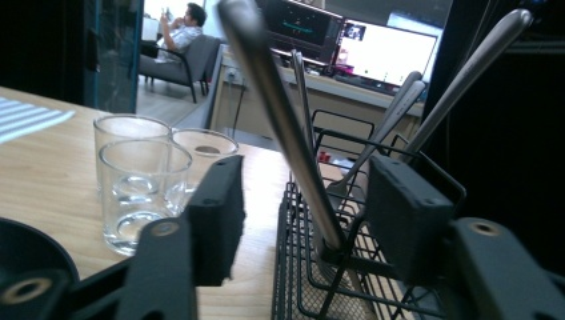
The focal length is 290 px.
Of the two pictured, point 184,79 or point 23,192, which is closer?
point 23,192

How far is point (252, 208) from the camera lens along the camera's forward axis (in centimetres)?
36.9

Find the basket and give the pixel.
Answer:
(333, 286)

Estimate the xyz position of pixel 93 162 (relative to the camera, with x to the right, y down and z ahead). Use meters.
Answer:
(-0.245, 0.003, 0.376)

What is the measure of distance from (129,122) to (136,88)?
1.916 metres

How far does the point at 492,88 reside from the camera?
1183mm

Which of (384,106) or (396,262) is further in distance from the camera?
(384,106)

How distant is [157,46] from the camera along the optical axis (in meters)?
3.130

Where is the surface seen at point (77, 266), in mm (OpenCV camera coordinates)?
(-162, 85, 229)

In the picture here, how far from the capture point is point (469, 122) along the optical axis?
122.8cm

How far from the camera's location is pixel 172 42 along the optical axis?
122.53 inches

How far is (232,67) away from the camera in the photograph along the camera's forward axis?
5.252 feet

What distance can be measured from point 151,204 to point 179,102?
330.2 centimetres

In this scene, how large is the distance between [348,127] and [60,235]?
1638 mm

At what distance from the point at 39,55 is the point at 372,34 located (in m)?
1.824

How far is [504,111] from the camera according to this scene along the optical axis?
43.97 inches

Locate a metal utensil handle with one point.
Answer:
(280, 114)

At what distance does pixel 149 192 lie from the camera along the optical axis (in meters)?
0.230

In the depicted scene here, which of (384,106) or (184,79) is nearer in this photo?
(384,106)
